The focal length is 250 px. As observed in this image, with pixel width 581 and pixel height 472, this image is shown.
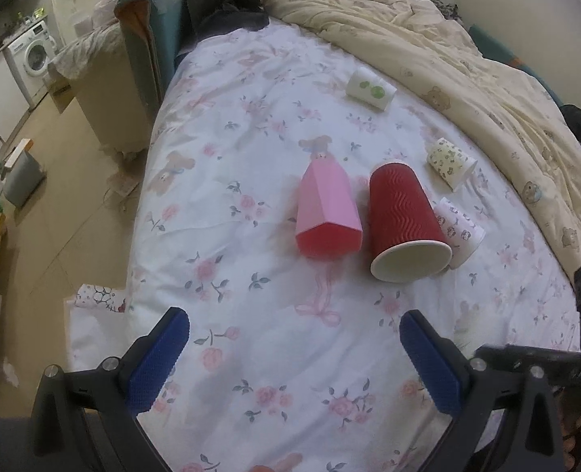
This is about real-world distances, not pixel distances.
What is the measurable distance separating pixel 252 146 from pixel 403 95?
38.4cm

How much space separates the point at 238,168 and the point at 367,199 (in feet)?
0.536

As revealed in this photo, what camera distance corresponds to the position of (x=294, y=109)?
1.175 feet

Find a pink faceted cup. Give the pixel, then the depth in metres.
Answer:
(329, 215), 0.212 metres

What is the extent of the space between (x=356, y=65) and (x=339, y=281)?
51.2 centimetres

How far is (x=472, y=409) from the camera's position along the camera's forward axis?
43 millimetres

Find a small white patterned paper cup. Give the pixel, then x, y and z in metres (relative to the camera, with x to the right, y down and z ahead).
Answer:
[460, 231], at (0.194, -0.006, 0.237)

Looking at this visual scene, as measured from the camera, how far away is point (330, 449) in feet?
0.534

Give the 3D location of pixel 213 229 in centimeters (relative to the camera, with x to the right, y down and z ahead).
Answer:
(-7.8, -0.7, 24.4)

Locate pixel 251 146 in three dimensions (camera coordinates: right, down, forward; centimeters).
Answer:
(-5.1, -11.5, 30.6)

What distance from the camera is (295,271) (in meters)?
0.248

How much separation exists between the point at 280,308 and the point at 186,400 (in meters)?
0.123

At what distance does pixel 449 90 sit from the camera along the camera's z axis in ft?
1.261

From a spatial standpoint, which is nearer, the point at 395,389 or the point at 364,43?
the point at 395,389

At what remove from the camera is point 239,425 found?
0.542 feet

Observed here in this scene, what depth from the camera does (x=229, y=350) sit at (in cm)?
19.8

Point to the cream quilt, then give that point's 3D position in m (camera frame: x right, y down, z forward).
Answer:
(474,69), at (0.629, -0.577, 0.530)

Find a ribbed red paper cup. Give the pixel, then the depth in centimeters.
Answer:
(405, 223), 21.1 centimeters

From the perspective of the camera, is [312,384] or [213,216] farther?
[213,216]

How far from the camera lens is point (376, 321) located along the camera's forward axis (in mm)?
237

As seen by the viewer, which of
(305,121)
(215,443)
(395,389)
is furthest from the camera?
(305,121)
